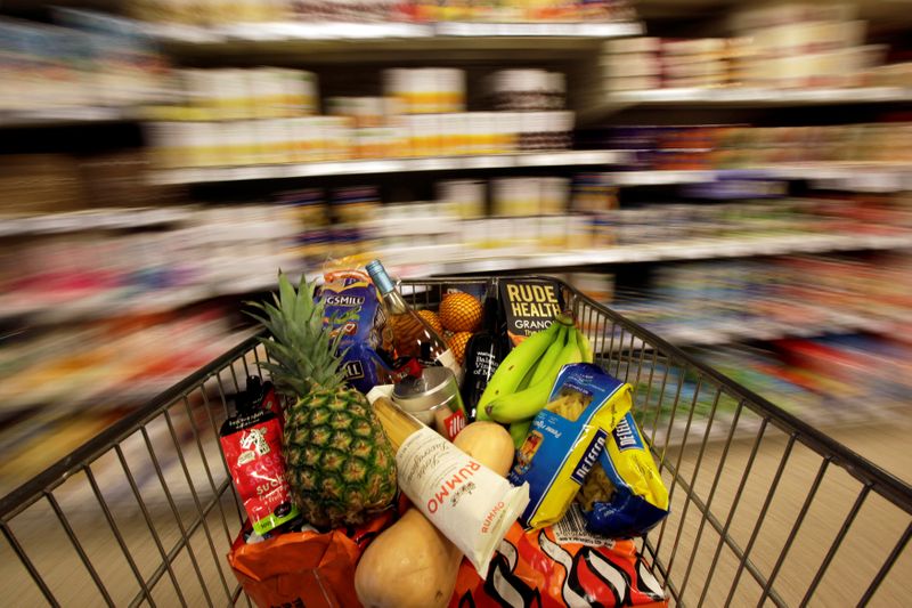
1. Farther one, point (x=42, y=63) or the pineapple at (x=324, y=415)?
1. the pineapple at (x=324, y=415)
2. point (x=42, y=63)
2. point (x=42, y=63)
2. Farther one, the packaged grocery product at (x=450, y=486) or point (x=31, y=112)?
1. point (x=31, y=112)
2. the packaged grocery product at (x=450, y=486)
1. point (x=31, y=112)
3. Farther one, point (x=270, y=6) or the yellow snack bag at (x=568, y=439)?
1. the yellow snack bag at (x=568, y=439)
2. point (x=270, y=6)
2. point (x=270, y=6)
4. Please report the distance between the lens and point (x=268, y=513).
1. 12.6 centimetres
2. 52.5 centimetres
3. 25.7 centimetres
2. 52.5 centimetres
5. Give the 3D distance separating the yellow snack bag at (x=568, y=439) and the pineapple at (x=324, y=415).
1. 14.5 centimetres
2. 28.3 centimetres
2. 28.3 centimetres
